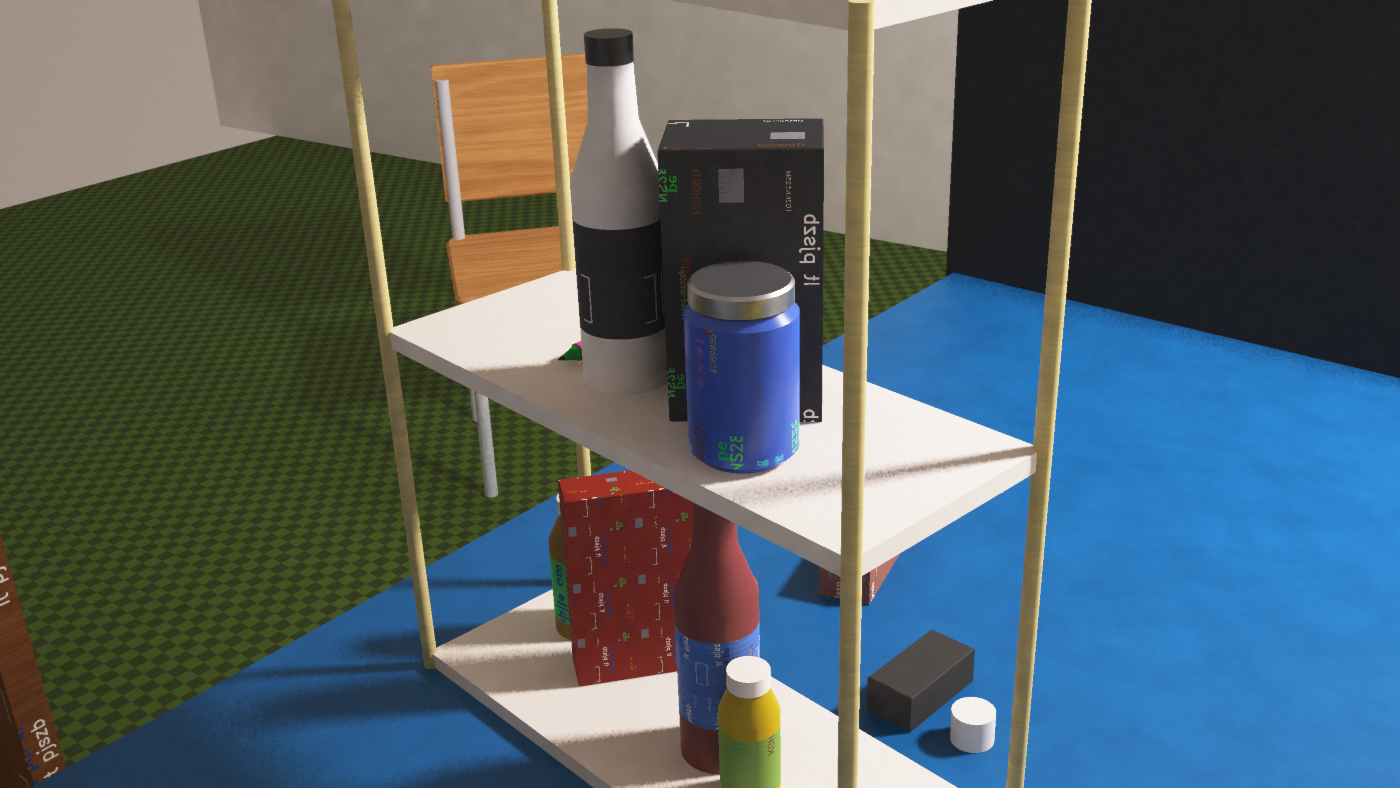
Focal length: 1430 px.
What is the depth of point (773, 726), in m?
0.971
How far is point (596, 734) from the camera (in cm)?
108.1
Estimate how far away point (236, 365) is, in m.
3.772
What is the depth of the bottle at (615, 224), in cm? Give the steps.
True span ≈ 23.5 cm
Opposite edges: (607, 28), (623, 394)
Span in pixels = √((623 − 607)² + (394 − 28)²) = 366 px
Distance from the camera = focal length × true span ÷ span in pixels = 1430 × 23.5 ÷ 366 = 91.8 cm
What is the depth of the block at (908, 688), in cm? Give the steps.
True span ≈ 9.1 cm
Opposite edges: (877, 714), (962, 644)
Span in pixels = √((962 − 877)² + (714 − 644)²) = 110 px
Distance from the camera = focal length × true span ÷ span in pixels = 1430 × 9.1 ÷ 110 = 118.3 cm
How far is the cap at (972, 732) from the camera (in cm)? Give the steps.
True span ≈ 4.1 cm
Opposite edges: (971, 752), (974, 697)
Span in pixels = √((974 − 971)² + (752 − 697)²) = 55 px
Distance from the camera = focal length × true span ÷ span in pixels = 1430 × 4.1 ÷ 55 = 106.6 cm
